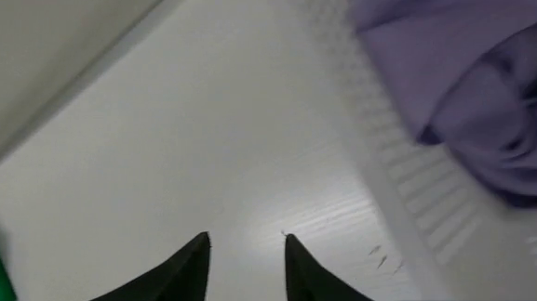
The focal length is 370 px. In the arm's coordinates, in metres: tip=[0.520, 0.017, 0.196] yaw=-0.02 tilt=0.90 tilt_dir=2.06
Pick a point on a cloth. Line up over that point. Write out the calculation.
Cloth: pixel (458, 44)
Spot straight below the gripper: (368, 197)
Gap right in the picture ≈ 0.066 m
Gap up in the picture ≈ 0.093 m
Picture right, in the arm's axes = (cos(yaw), sin(yaw)) = (cos(-0.02), sin(-0.02)) = (1.000, -0.020)
Picture up, in the arm's axes = (-sin(yaw), cos(yaw)) = (0.020, 1.000)
Move = gap right · picture right + gap up · picture up = 0.066 · (1.000, -0.020) + 0.093 · (0.020, 1.000) = (0.068, 0.092) m
Target = tip + move = (0.520, 0.017) + (0.068, 0.092) = (0.588, 0.109) m
Length of the move = √(0.068² + 0.092²) = 0.114 m
Lined up before moving (within 0.02 m)? 0.114 ≥ 0.02, so no
